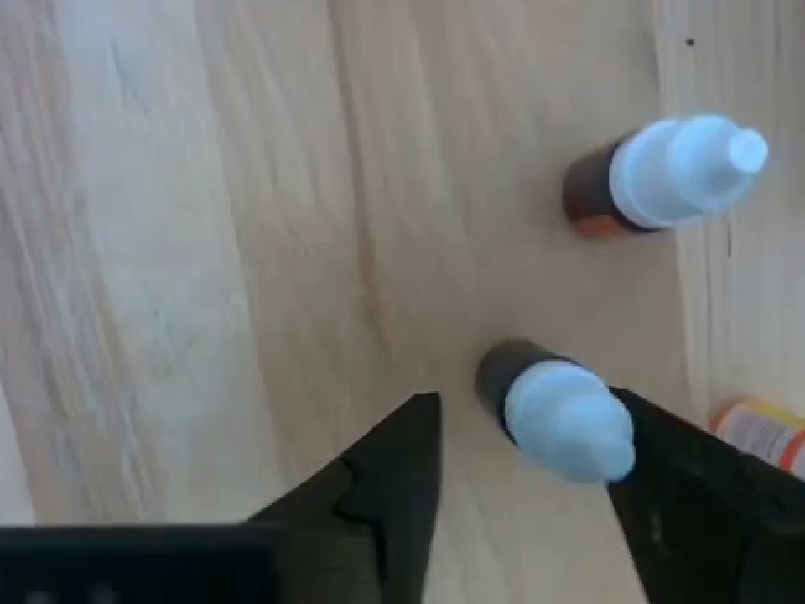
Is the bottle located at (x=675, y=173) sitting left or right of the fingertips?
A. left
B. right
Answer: B
